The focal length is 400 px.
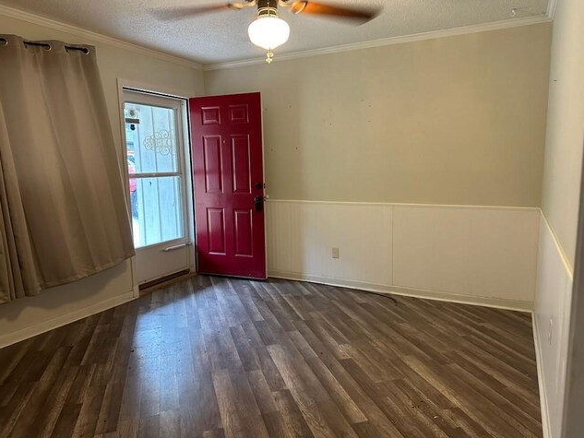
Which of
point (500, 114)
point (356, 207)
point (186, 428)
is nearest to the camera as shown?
point (186, 428)

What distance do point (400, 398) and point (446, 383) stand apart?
1.11ft

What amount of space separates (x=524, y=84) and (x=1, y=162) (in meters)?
3.96

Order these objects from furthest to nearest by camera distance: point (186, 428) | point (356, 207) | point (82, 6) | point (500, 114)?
point (356, 207) > point (500, 114) > point (82, 6) > point (186, 428)

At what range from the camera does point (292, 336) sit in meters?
3.07

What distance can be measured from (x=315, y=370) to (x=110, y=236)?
2.12m

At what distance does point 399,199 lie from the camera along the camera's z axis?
388 centimetres

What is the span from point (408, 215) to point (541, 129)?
1281 mm

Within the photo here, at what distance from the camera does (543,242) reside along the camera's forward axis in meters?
2.81

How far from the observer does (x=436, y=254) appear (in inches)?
149

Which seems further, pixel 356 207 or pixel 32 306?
pixel 356 207

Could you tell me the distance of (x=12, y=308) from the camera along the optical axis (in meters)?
3.02

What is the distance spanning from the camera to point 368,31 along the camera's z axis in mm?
3557

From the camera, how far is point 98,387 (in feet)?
7.87

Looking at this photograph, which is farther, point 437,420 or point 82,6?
point 82,6

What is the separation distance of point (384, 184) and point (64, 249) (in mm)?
2828

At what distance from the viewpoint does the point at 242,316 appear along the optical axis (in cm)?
346

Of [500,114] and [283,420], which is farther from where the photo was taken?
[500,114]

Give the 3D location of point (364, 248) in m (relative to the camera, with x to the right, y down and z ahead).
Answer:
(0.74, 0.30, 4.09)

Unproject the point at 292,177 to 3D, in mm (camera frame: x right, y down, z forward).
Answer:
(0, -451, 4398)

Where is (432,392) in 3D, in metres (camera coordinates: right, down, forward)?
(0.79, 0.98, 2.29)

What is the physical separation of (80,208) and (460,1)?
10.7ft

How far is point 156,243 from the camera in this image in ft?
14.5
